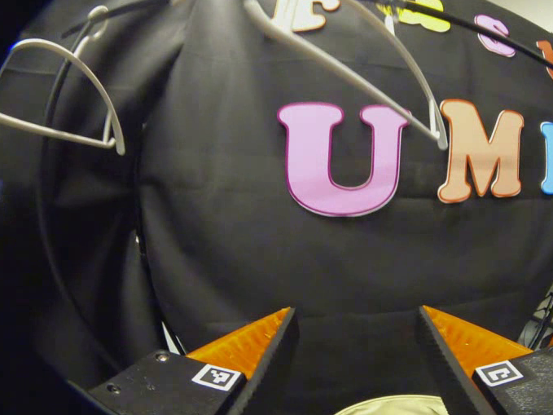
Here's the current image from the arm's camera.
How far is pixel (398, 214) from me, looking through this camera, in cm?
52.7 cm from the camera.

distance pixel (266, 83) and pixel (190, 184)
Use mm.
About 300 mm, straight-line.

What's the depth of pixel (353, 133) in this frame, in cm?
52.5 cm.

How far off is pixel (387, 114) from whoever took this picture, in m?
About 0.500 m from the camera.

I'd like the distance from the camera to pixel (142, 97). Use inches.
Its depth is about 17.8 in.

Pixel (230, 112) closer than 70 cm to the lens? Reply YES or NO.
YES

